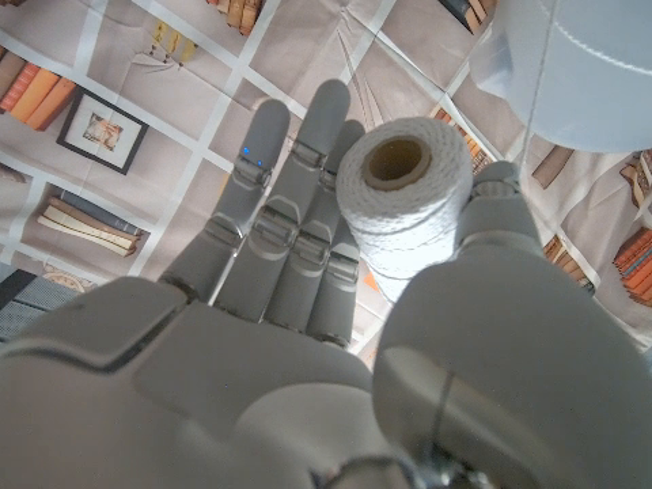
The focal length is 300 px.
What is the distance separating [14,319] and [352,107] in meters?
1.490

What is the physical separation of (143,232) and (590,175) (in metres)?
0.918

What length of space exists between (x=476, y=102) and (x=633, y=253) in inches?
23.50

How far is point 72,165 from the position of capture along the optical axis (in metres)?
0.477

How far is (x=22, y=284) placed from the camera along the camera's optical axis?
1.218 metres

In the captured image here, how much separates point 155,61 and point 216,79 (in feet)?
0.305

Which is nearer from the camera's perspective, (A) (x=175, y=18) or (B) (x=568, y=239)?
(A) (x=175, y=18)

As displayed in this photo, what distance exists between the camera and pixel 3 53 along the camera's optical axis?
15.93 inches

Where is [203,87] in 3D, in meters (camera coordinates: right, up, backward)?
(-0.200, 0.233, -0.478)

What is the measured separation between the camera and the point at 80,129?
462 millimetres

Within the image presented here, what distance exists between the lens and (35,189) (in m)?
0.477

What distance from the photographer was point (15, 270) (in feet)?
4.011

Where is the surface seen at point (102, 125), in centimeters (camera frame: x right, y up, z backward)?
(-36.6, 17.9, -46.7)

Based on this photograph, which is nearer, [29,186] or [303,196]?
[303,196]

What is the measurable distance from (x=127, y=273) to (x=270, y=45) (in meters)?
0.463

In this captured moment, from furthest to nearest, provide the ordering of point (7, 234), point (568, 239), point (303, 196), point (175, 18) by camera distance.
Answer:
point (568, 239) > point (7, 234) > point (175, 18) > point (303, 196)

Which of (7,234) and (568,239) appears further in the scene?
(568,239)

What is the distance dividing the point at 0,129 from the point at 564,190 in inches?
41.33

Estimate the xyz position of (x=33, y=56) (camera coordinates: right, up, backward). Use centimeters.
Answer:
(-43.0, 25.5, -41.4)

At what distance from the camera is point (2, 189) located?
0.466 m

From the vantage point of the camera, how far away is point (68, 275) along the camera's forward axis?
1.758ft

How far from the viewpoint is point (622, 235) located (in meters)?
0.781

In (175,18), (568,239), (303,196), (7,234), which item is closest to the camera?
(303,196)
